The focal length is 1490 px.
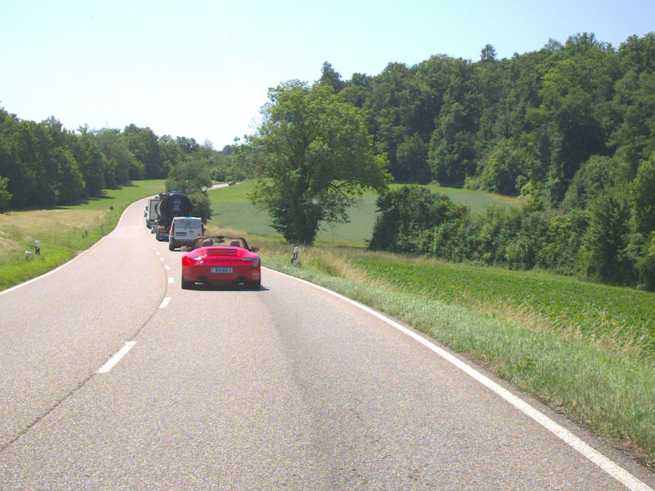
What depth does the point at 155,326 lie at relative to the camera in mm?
22060

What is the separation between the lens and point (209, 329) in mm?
21191

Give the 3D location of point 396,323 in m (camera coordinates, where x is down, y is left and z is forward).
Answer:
(1.20, -1.07, 23.27)

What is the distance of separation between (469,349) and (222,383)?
454 centimetres

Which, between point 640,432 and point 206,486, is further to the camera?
point 640,432

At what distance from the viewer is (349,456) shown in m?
9.90

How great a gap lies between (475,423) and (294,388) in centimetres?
269

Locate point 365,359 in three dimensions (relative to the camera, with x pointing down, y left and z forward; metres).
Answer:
(1.28, -0.43, 16.80)

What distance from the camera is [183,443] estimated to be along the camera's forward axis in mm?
10255

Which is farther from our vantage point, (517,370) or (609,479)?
(517,370)

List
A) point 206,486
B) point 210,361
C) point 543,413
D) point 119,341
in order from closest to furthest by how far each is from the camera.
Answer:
point 206,486, point 543,413, point 210,361, point 119,341

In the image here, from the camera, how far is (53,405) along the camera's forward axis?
1247cm

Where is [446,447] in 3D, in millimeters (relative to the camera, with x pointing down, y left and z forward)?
(1378, -813, 10217)

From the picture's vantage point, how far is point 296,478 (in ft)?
29.3

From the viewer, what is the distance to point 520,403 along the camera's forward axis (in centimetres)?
1290

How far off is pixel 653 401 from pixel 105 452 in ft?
14.8

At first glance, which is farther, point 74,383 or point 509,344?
point 509,344

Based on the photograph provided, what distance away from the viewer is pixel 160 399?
12.9 meters

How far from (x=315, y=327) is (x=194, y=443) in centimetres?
1189

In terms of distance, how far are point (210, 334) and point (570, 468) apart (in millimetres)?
11260

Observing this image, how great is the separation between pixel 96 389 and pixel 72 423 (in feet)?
7.67

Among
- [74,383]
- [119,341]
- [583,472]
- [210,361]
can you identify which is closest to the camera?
[583,472]

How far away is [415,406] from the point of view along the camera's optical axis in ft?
41.0
